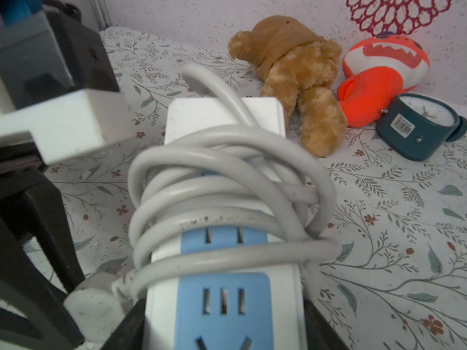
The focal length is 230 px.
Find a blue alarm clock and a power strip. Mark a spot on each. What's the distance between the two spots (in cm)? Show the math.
Blue alarm clock: at (417, 123), depth ≈ 32.1 cm
Power strip: at (226, 341), depth ≈ 7.1 cm
Gap across the image ≈ 29.4 cm
Depth gap = 32.1 − 7.1 = 25.0 cm
Distance = √(gap across the image² + depth gap²) = √(29.4² + 25.0²) = 38.6 cm
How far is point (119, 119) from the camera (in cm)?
9.7
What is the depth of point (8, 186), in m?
0.114
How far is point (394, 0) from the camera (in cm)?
40.6
